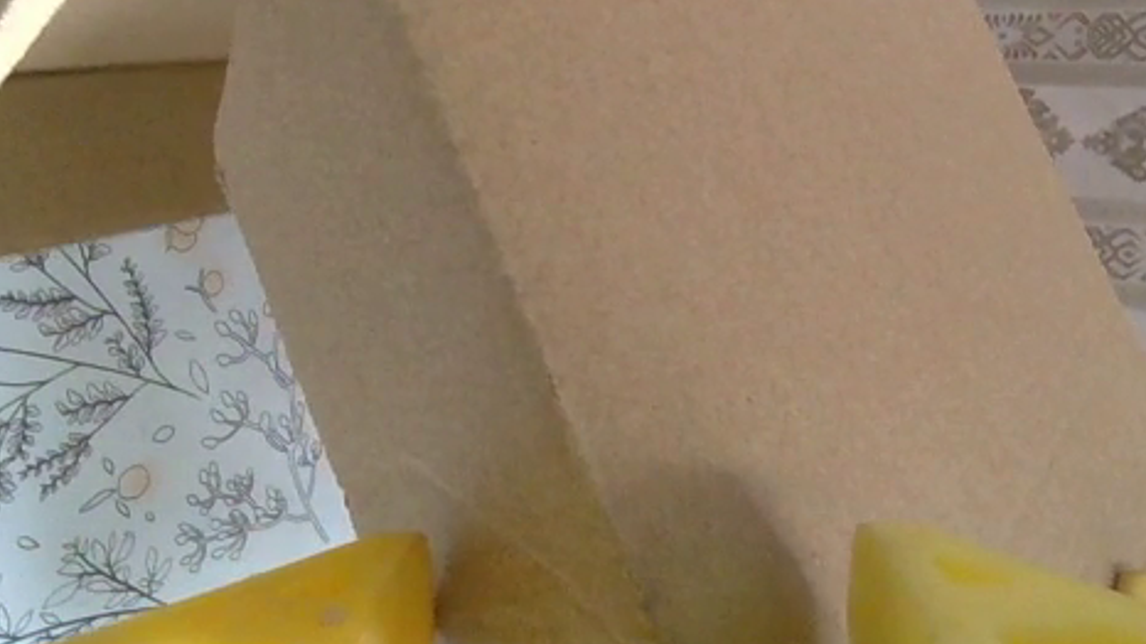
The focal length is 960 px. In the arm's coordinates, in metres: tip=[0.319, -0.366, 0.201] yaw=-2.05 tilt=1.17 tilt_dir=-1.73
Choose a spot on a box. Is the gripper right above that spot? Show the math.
Box: pixel (645, 104)
Spot straight below the gripper: (646, 575)
Offset right in the image ≈ 0.021 m
Offset up in the image ≈ 0.046 m
Image right, in the arm's axes = (cos(yaw), sin(yaw)) = (cos(-2.05), sin(-2.05)) = (-0.461, -0.887)
Image up, in the arm's axes = (-sin(yaw), cos(yaw)) = (0.887, -0.461)
Move = offset right · image right + offset up · image up = 0.021 · (-0.461, -0.887) + 0.046 · (0.887, -0.461) = (0.031, -0.040) m
Target = tip + move = (0.319, -0.366) + (0.031, -0.040) = (0.350, -0.406) m
Length of the move = √(0.031² + (-0.040)²) = 0.051 m
Lined up (within 0.02 m)? 0.051 ≥ 0.02, so no
